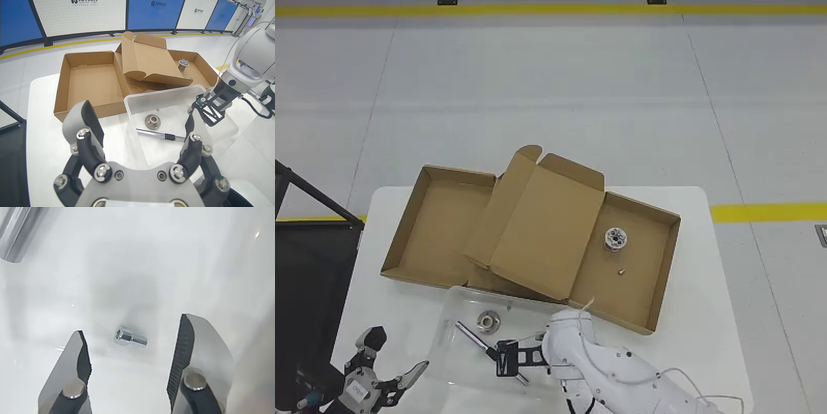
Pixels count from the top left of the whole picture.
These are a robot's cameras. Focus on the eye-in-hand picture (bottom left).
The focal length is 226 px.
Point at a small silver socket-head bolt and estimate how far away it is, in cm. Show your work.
Pixel: (131, 338)
Endpoints: (115, 333), (146, 345)
Span in the image = √((146 - 115)² + (345 - 333)²) = 33 px
Physical span ≈ 2.3 cm
Depth = focal length × physical span / span in the image = 226 × 2.3 / 33 = 15.8 cm
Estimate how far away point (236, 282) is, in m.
0.142
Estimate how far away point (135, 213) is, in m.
0.125
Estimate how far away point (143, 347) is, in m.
0.166
